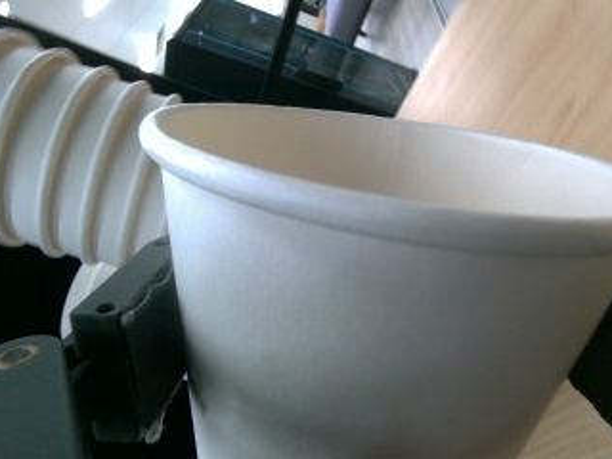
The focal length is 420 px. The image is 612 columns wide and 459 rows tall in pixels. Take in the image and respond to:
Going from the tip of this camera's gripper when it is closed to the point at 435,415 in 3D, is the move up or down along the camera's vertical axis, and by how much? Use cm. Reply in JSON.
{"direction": "down", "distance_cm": 2.0}

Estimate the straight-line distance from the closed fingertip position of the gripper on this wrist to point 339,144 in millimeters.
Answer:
37

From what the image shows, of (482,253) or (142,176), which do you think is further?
(142,176)

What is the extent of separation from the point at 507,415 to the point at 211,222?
0.052 metres

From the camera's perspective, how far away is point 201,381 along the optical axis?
0.073 meters

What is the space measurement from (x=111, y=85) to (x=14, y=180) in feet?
0.173

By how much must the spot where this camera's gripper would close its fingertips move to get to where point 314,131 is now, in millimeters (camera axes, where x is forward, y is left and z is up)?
(14, 13, 36)

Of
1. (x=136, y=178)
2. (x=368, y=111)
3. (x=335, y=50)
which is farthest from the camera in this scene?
(x=335, y=50)

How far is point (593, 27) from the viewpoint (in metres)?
0.232

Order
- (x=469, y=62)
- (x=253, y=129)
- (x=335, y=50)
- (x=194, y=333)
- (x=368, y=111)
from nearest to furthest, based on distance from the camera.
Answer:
(x=194, y=333), (x=253, y=129), (x=469, y=62), (x=368, y=111), (x=335, y=50)

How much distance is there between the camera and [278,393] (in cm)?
6.1

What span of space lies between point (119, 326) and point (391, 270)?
0.043 metres

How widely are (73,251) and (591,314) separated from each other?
7.32 inches

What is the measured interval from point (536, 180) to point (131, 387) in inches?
3.61

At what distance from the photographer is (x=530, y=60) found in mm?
282

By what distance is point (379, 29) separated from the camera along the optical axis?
10.812 ft

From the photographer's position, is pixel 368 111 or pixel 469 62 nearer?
pixel 469 62

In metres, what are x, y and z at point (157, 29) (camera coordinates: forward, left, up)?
(3.199, 1.115, 1.513)

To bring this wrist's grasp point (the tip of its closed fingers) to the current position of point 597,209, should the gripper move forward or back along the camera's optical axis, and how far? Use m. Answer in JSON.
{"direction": "back", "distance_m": 0.037}

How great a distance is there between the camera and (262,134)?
0.363 feet

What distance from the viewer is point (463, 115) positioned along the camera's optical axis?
355 millimetres

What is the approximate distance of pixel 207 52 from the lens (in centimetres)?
149.8

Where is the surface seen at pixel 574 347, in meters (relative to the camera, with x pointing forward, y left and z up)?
(0.059, -0.040, -0.018)

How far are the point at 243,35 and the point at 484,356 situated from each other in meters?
1.825

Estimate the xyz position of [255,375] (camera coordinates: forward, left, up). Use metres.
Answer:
(0.062, 0.007, -0.022)

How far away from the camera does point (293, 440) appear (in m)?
0.063

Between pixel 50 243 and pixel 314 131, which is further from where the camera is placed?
pixel 50 243
